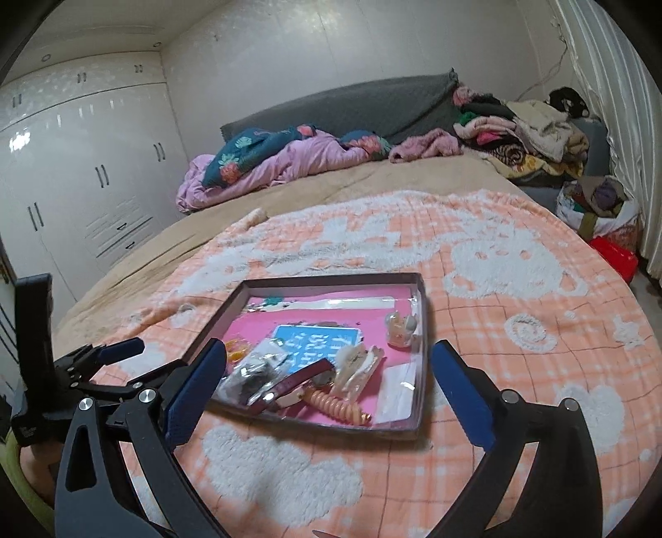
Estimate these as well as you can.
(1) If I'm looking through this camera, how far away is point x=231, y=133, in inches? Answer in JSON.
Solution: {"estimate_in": 82.1}
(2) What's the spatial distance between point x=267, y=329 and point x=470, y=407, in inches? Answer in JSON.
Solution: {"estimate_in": 12.9}
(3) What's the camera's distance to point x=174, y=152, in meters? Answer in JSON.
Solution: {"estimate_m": 2.293}
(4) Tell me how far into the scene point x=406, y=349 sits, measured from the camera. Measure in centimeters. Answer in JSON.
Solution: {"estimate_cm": 28.2}
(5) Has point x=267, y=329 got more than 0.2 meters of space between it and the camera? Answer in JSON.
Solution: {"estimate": true}
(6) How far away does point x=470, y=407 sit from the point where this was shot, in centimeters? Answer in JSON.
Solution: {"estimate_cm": 7.0}
